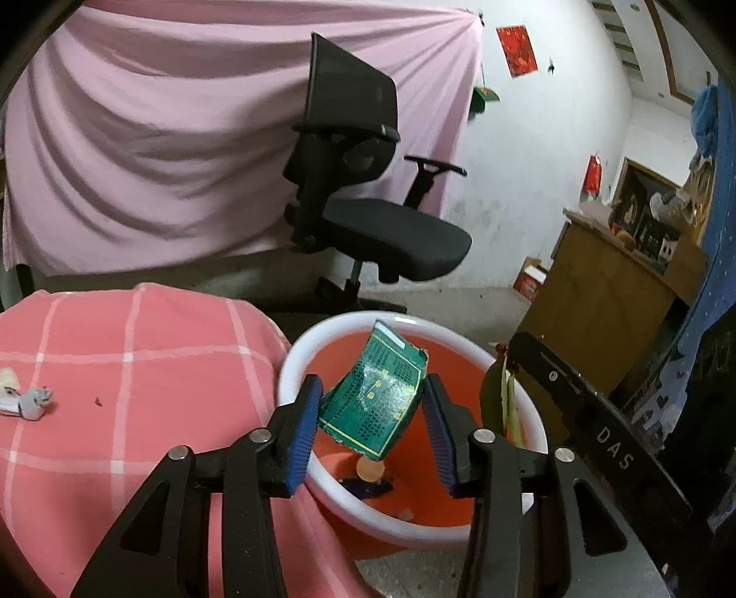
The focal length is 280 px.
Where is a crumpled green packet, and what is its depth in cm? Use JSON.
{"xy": [380, 400], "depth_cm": 10.4}
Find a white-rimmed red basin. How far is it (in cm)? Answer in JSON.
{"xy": [460, 354], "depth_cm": 35.5}
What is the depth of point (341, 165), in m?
0.49
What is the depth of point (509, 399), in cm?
14.8
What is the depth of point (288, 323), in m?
1.04
